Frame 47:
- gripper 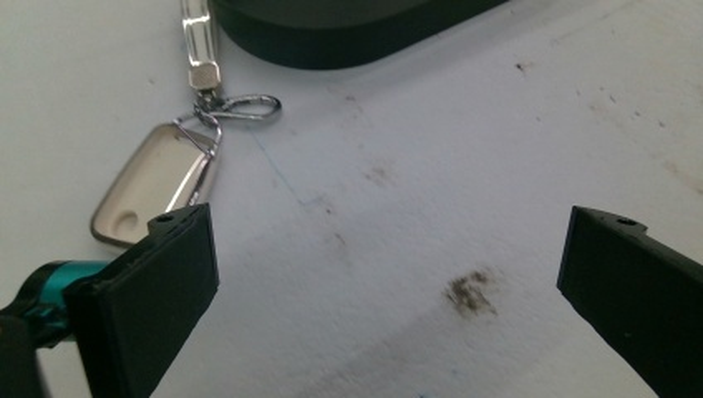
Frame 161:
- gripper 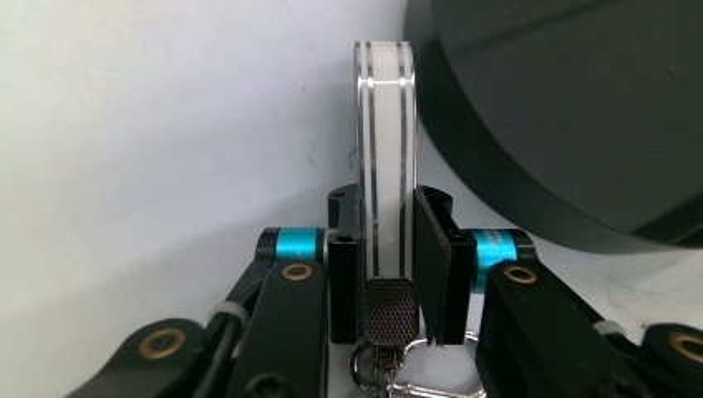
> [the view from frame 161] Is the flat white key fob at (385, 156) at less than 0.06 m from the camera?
no
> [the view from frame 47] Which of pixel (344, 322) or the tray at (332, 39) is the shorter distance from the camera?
The nearer one is pixel (344, 322).
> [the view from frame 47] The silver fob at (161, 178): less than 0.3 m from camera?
yes
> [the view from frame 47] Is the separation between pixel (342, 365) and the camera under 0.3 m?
yes
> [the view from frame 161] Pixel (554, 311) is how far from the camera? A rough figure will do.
Somewhere near 0.06 m.
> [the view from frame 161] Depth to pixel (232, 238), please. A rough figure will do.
The camera is 0.11 m from pixel (232, 238).
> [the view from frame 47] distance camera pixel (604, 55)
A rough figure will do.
Approximately 0.24 m.
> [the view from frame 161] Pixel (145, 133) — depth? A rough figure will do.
Depth: 0.12 m.
